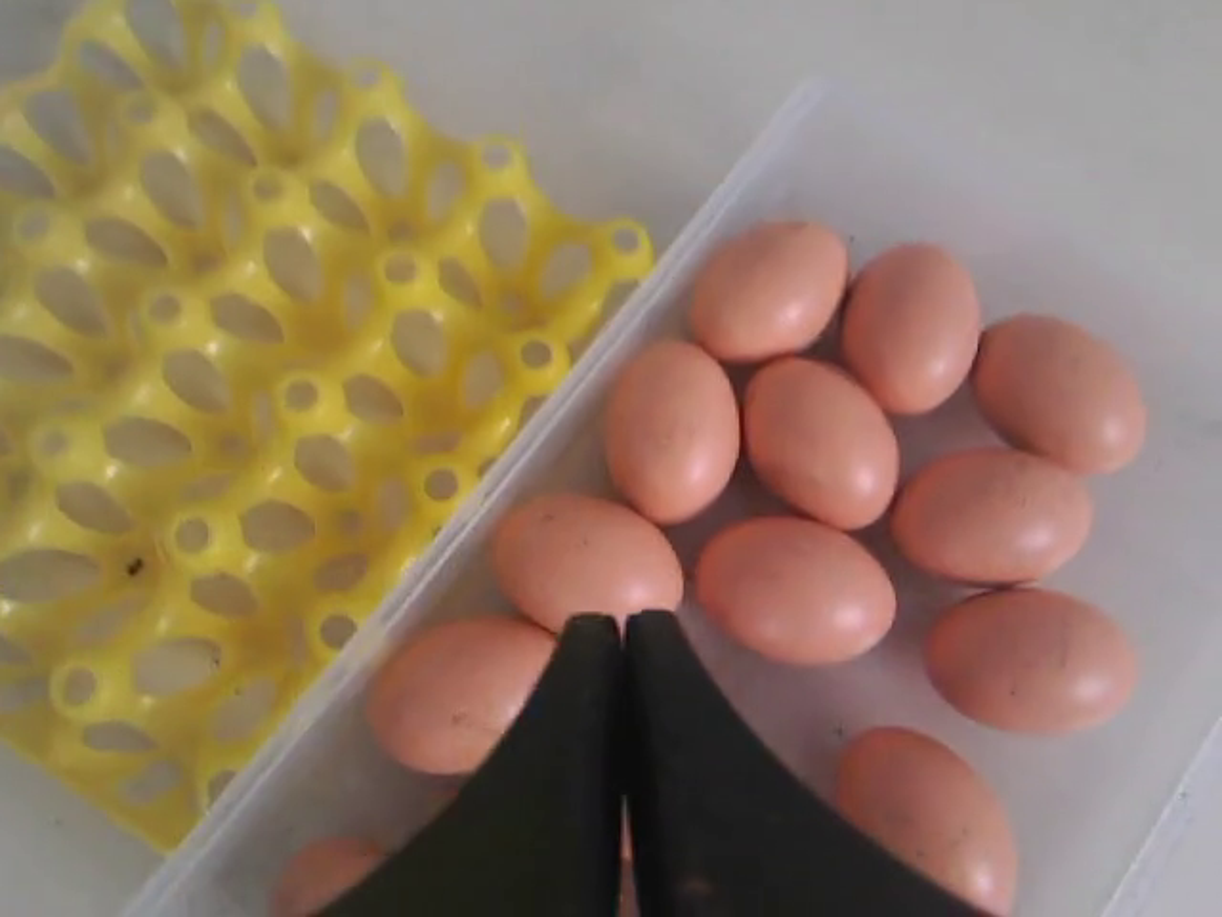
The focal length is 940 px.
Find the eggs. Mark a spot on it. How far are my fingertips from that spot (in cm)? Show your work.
Where the fingertips would meet: at (620, 685), depth ~ 12.0 cm
Eggs: at (823, 440), depth ~ 27.4 cm
Forward = object depth - fingertip depth = 27.4 - 12.0 = 15.4 cm
Right of the fingertips ~ 6.1 cm
Down from the fingertips ~ -2.8 cm
Total distance = sqrt(forward**2 + right**2 + down**2) = sqrt(15.4**2 + 6.1**2 + (-2.8)**2) = 16.8 cm
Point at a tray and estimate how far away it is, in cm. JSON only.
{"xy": [247, 383], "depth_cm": 28.9}
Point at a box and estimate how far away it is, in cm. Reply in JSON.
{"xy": [1167, 554], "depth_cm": 32.3}
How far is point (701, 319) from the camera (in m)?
0.289
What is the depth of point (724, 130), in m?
0.358
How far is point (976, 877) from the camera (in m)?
0.250
